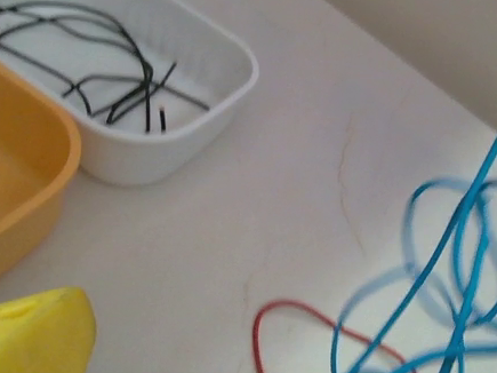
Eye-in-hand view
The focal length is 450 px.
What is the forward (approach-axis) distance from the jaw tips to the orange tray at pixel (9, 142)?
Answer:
19.1cm
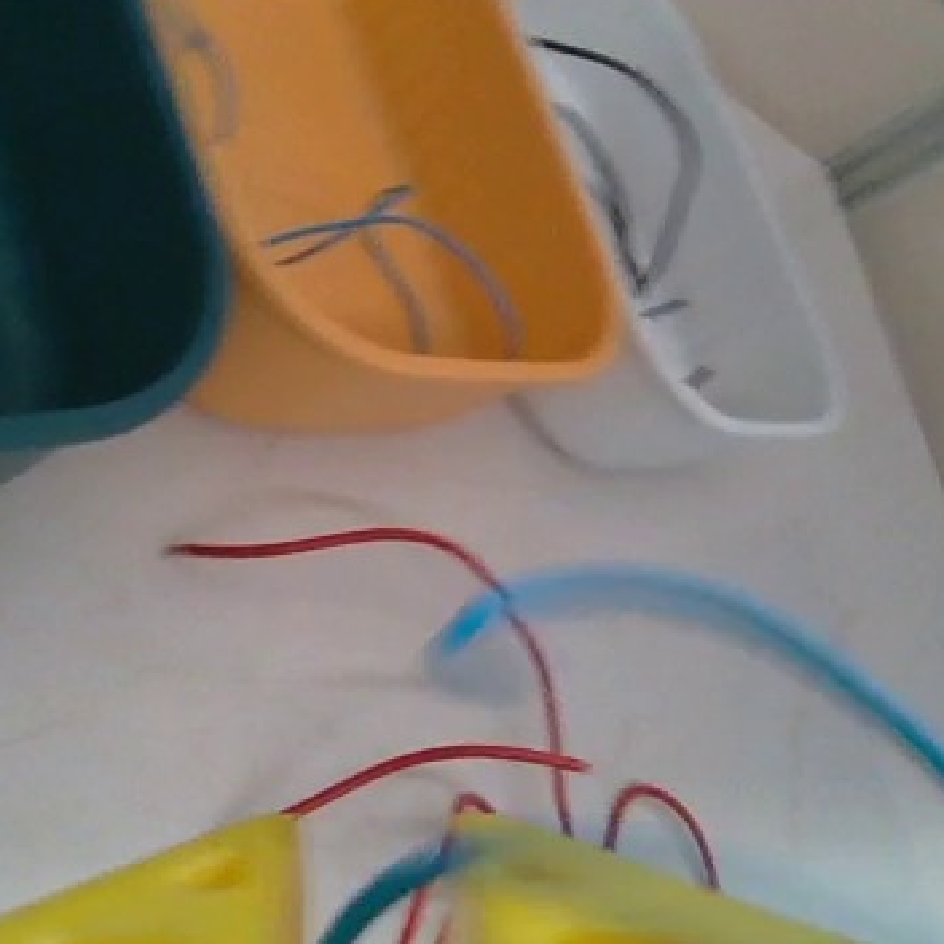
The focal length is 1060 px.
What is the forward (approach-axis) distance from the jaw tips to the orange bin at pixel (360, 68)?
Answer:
36.1cm
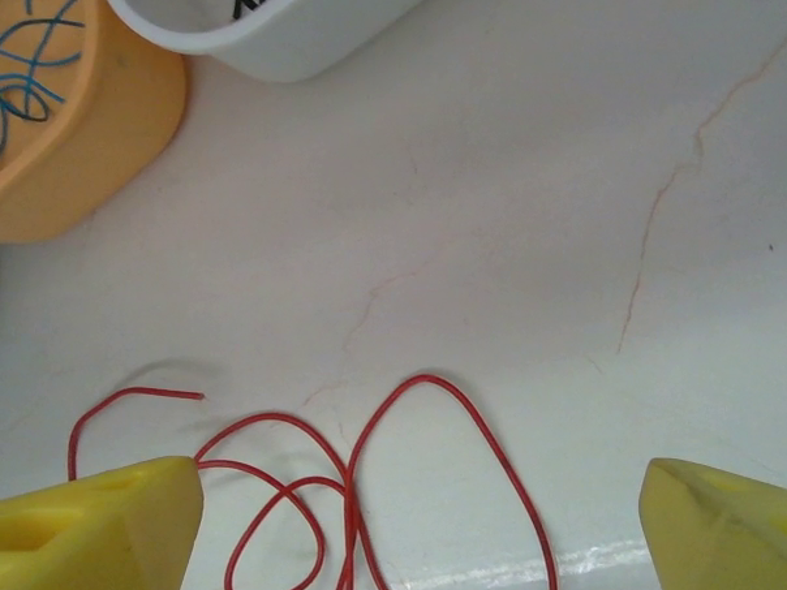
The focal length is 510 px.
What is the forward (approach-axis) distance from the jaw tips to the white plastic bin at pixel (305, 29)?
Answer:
13.8cm
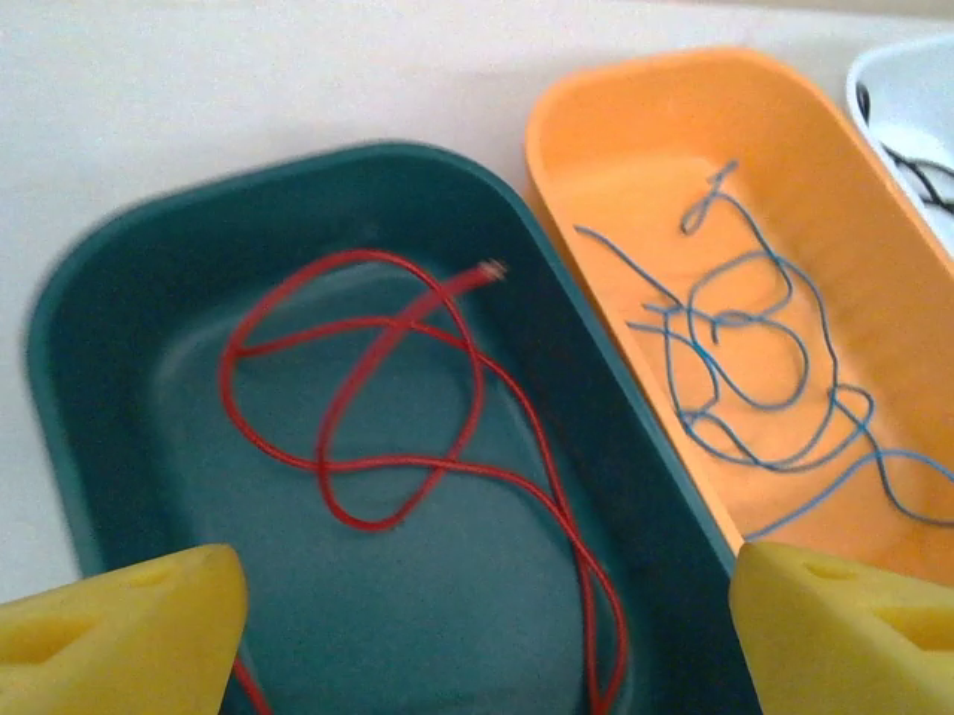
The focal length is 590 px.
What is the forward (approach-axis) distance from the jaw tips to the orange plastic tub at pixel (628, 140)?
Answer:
24.3cm
